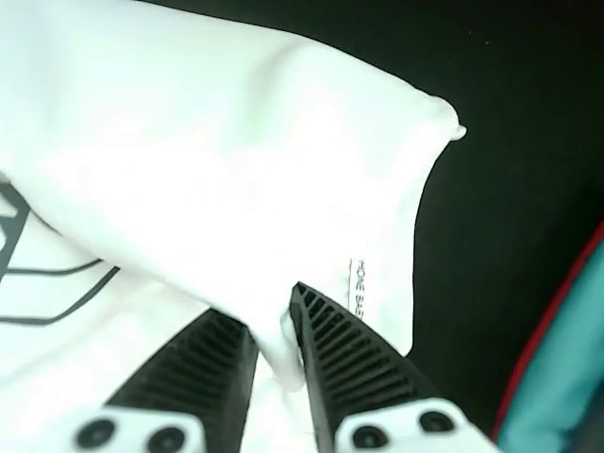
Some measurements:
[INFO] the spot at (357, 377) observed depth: 9.1 cm
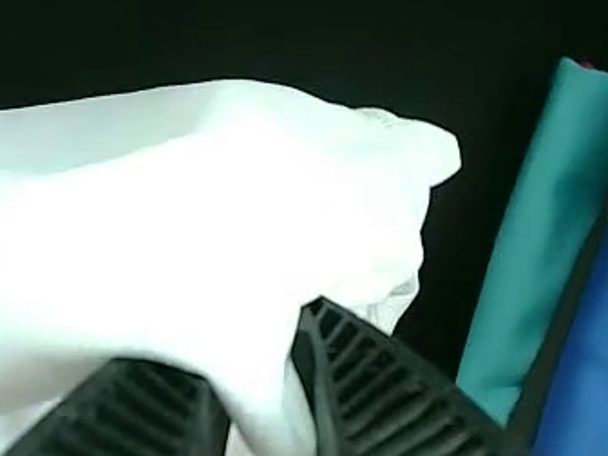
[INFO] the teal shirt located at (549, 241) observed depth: 27.2 cm
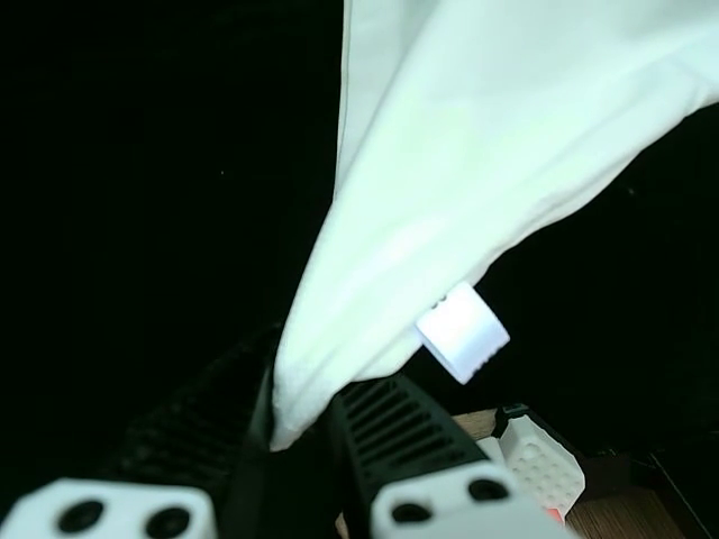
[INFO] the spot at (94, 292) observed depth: 22.0 cm
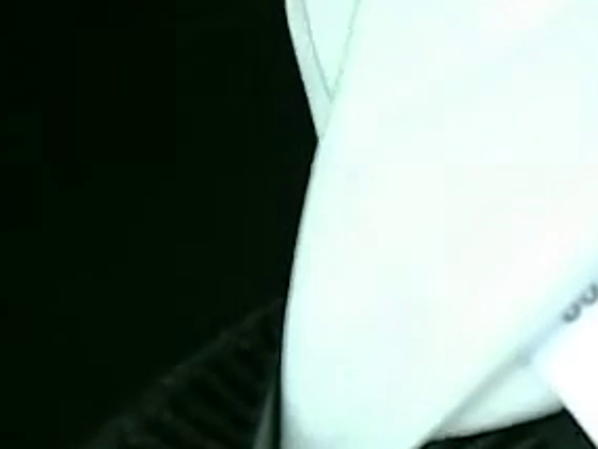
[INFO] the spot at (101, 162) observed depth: 27.3 cm
